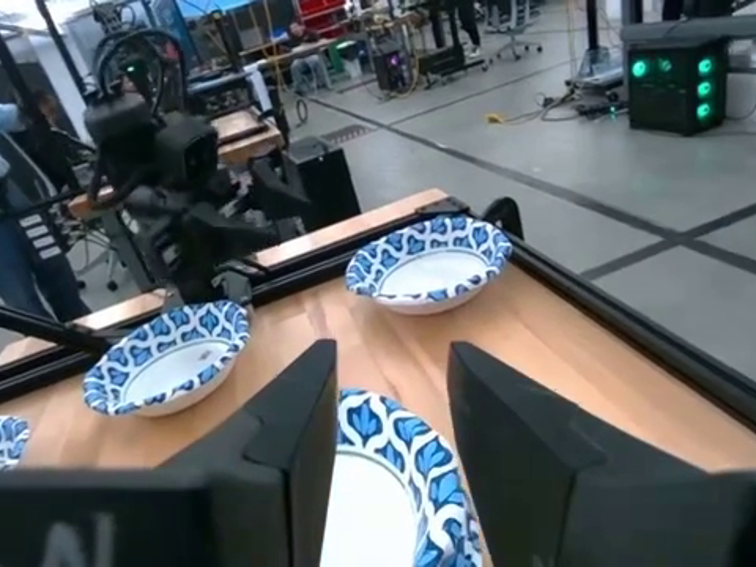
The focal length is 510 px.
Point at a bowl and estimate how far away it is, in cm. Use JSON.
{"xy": [166, 367], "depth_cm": 60.1}
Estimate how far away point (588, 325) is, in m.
0.46
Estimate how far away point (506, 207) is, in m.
0.65
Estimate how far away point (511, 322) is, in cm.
49.4
